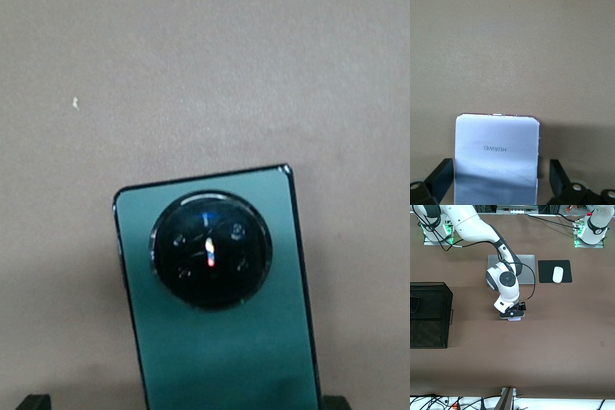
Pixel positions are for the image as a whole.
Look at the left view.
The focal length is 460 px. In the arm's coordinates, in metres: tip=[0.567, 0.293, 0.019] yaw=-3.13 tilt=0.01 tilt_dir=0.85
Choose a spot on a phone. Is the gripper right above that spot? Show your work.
Phone: at (220, 335)
Going straight down, the gripper lands at: (189, 386)
Error right in the image ≈ 0.012 m
Error up in the image ≈ 0.020 m
Image right, in the arm's axes = (cos(yaw), sin(yaw)) = (cos(-3.13), sin(-3.13)) = (-1.000, -0.012)
Image up, in the arm's axes = (-sin(yaw), cos(yaw)) = (0.012, -1.000)
Move = error right × image right + error up × image up = 0.012 × (-1.000, -0.012) + 0.020 × (0.012, -1.000) = (-0.012, -0.020) m
Target = tip + move = (0.567, 0.293) + (-0.012, -0.020) = (0.555, 0.273) m
Length of the move = √((-0.012)² + (-0.020)²) = 0.023 m
Lined up (within 0.02 m)? 0.023 ≥ 0.02, so no
